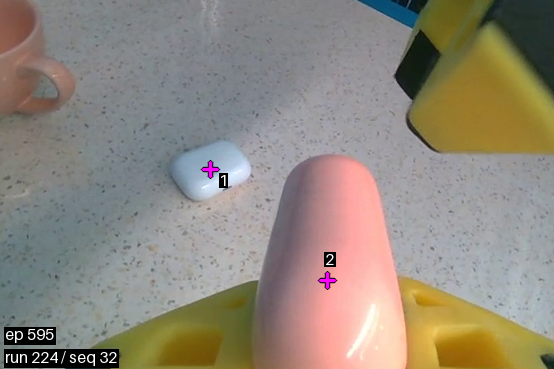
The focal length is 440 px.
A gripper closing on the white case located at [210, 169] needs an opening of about 5.8 cm.
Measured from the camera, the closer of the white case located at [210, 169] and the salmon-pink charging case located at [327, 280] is the salmon-pink charging case.
